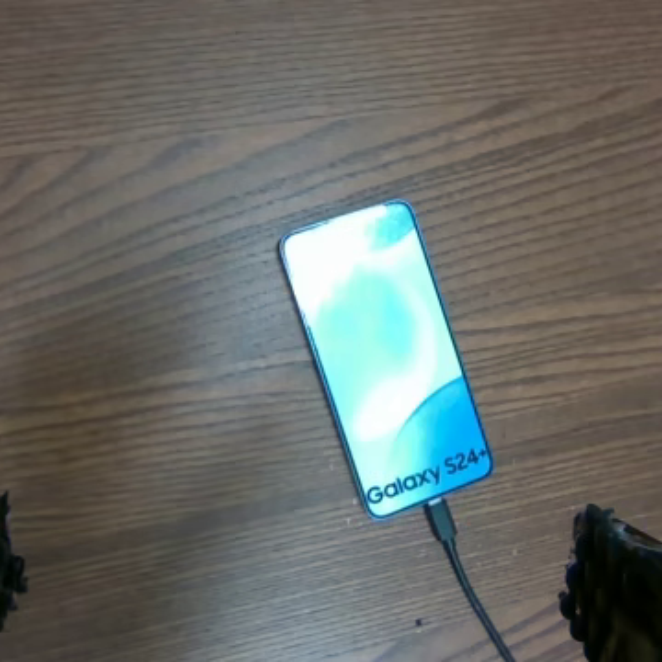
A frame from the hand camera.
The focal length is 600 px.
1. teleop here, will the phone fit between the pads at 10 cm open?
Yes.
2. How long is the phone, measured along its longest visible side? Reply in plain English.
Along its longest axis, the phone measures 15.7 cm.
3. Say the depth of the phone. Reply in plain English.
The estimated depth of the phone from the camera is 31.5 cm.
